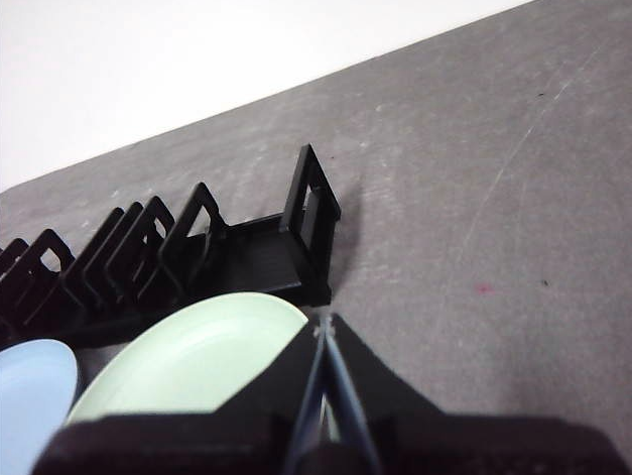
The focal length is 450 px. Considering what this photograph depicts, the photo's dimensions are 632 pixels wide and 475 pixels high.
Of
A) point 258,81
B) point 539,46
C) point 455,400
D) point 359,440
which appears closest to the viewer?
point 359,440

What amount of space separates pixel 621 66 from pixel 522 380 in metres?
0.356

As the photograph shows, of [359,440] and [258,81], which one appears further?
[258,81]

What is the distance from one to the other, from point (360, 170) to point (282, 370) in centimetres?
40.3

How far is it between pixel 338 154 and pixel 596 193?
27.7 cm

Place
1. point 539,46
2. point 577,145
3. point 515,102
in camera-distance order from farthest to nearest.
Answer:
1. point 539,46
2. point 515,102
3. point 577,145

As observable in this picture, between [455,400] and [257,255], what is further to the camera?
[257,255]

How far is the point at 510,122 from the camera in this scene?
436mm

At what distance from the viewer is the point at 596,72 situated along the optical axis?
443 mm

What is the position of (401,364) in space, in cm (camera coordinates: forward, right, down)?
(28.5, 5.4, 8.0)

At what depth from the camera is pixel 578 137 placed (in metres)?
0.379

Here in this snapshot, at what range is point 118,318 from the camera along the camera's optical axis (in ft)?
1.319

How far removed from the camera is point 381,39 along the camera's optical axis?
71.9 centimetres

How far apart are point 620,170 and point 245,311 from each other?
298mm

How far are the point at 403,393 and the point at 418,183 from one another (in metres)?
0.356

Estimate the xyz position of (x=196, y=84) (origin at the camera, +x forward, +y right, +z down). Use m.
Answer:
(0.804, -0.210, -0.269)

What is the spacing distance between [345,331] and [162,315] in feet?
1.018

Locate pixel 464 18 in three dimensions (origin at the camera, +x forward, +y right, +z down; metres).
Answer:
(0.683, 0.223, -0.330)

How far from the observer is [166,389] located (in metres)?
0.341

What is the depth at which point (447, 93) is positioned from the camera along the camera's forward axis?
1.758 ft

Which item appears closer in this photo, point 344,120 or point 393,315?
point 393,315

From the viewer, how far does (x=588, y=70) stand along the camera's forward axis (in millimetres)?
452

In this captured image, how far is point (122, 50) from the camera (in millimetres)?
783
